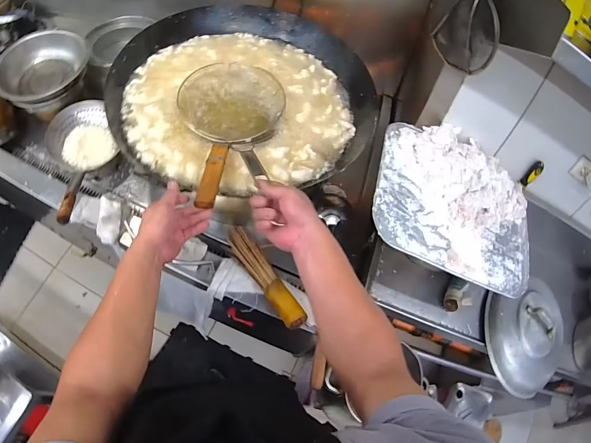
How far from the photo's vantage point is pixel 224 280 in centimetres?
81.6

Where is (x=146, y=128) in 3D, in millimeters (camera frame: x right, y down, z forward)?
(-337, -215, 750)

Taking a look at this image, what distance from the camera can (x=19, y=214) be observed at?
58.97 inches

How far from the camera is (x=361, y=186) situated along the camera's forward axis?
110.5 cm

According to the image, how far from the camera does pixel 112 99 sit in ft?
2.435

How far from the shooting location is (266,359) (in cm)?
149.1

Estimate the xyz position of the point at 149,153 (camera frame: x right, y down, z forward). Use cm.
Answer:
(-31.3, -14.7, 71.7)

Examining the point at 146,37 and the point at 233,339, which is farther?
the point at 233,339

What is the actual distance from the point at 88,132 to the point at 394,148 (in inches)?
34.16

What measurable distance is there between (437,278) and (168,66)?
35.95 inches

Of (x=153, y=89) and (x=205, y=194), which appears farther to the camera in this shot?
(x=153, y=89)

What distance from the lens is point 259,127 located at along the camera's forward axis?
83.3 centimetres

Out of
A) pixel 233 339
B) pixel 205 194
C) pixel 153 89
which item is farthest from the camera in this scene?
pixel 233 339

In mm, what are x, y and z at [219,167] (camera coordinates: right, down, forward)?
(-145, -103, 666)

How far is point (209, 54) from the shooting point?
36.02 inches

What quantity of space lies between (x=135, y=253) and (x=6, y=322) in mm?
1522

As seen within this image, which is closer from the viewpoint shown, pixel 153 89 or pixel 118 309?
pixel 118 309

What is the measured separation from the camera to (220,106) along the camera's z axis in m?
0.831

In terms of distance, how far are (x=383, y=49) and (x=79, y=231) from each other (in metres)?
1.163

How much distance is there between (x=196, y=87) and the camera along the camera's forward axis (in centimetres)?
84.5

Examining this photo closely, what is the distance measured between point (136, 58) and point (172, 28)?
158 mm

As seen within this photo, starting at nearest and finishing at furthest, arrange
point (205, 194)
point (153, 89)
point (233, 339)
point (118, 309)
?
point (118, 309) → point (205, 194) → point (153, 89) → point (233, 339)

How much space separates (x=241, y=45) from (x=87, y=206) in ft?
2.127
